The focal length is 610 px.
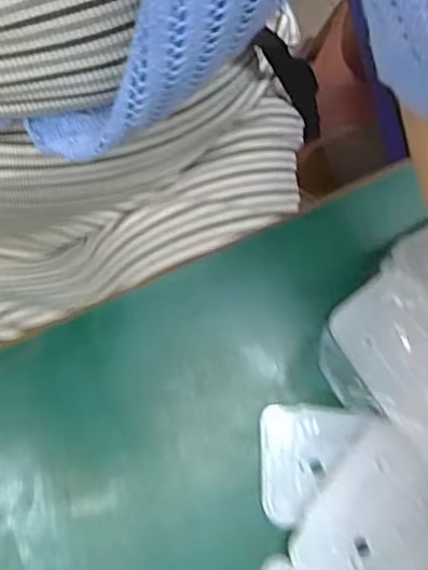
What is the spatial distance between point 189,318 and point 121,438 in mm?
59

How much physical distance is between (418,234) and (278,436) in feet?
0.352

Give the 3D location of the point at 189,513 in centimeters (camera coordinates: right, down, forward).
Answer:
(-1.3, 9.0, 27.6)

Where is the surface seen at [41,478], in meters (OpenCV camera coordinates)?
(-0.074, 0.080, 0.270)

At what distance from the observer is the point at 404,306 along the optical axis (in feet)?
0.916

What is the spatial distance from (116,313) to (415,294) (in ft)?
0.422

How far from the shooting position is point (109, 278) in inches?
15.93

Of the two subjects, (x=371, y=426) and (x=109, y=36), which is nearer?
(x=109, y=36)

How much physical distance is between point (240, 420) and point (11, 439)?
0.099m

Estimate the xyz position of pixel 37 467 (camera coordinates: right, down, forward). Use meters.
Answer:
(-0.076, 0.076, 0.271)

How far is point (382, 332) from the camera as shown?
0.282 meters

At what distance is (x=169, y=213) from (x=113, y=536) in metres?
0.195

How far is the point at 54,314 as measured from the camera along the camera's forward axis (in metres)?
0.393

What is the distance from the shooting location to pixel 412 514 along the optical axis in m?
0.275

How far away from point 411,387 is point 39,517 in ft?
0.523

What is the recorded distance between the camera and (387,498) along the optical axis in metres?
0.279

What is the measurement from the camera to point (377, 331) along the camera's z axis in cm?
28.4

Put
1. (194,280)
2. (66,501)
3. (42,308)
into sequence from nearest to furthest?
(66,501) < (194,280) < (42,308)

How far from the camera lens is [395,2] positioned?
0.542 feet

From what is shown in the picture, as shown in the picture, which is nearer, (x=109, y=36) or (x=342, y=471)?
(x=109, y=36)

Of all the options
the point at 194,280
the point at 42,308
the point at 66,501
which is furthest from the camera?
the point at 42,308

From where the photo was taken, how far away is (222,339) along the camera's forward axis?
293 millimetres
